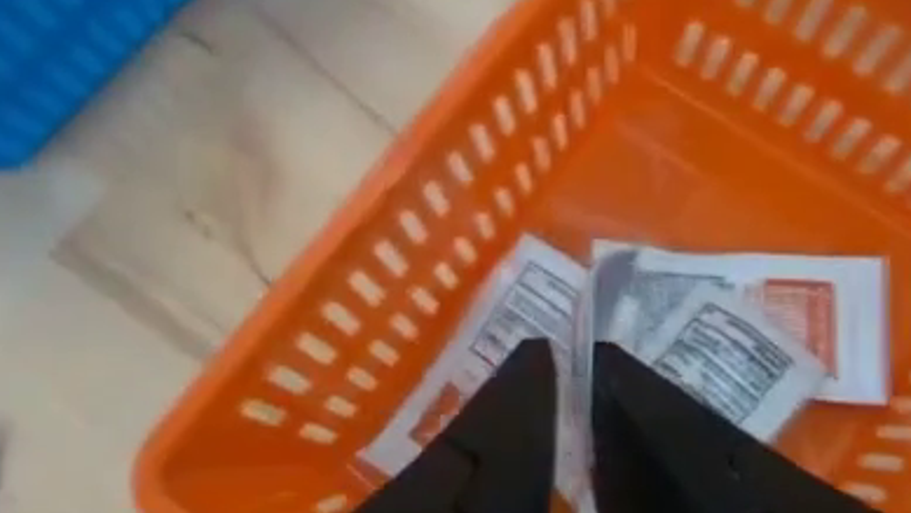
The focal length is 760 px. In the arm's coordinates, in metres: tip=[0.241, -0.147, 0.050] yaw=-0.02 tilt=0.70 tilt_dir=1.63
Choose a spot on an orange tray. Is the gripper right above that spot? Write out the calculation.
Orange tray: at (748, 87)
Spot straight below the gripper: (568, 420)
Offset right in the image ≈ 0.046 m
Offset up in the image ≈ 0.081 m
Image right, in the arm's axes = (cos(yaw), sin(yaw)) = (cos(-0.02), sin(-0.02)) = (1.000, -0.020)
Image up, in the arm's axes = (-sin(yaw), cos(yaw)) = (0.020, 1.000)
Move = offset right * image right + offset up * image up = 0.046 * (1.000, -0.020) + 0.081 * (0.020, 1.000) = (0.048, 0.080) m
Goal = tip + move = (0.241, -0.147) + (0.048, 0.080) = (0.289, -0.067) m
Distance to move = sqrt(0.048^2 + 0.080^2) = 0.093 m
Lined up (within 0.02 m)? 0.093 >= 0.02, so no
